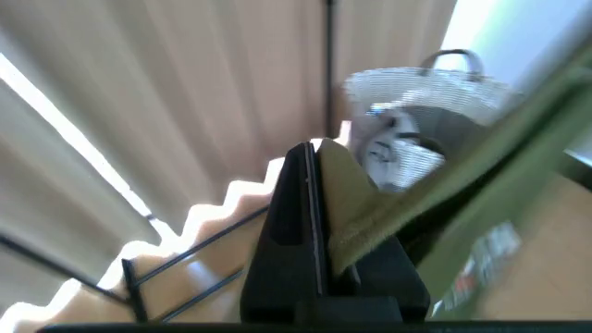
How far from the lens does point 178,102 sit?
0.781 meters

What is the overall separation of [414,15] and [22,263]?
4.815 ft

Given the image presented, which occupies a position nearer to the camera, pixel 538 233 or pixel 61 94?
pixel 61 94

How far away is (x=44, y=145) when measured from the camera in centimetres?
65.5

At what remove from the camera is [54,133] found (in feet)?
2.101

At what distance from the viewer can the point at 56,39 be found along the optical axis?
573mm

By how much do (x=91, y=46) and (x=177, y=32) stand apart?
17.2 centimetres

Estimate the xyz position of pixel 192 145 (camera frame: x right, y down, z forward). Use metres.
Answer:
(-0.292, -0.058, 0.893)

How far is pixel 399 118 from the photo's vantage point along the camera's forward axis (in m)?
0.641

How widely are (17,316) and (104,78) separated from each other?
35.96 inches

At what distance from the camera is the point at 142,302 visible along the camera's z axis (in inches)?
38.98

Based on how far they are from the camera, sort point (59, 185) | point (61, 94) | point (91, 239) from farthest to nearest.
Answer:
point (91, 239), point (59, 185), point (61, 94)

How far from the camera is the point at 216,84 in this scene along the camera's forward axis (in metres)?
0.803

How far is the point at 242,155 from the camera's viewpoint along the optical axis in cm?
105.8

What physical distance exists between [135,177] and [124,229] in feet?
0.837

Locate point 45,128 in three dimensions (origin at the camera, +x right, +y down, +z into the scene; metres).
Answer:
(-0.509, -0.076, 0.622)

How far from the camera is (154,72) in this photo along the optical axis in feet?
2.250

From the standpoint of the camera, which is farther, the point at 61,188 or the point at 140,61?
the point at 61,188

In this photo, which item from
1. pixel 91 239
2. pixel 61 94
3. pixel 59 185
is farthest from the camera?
pixel 91 239

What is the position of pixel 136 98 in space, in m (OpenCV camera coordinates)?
(-0.365, -0.157, 0.708)

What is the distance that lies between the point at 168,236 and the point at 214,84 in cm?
60.3

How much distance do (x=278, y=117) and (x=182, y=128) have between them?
0.332m

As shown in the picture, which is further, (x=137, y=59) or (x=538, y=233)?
(x=538, y=233)
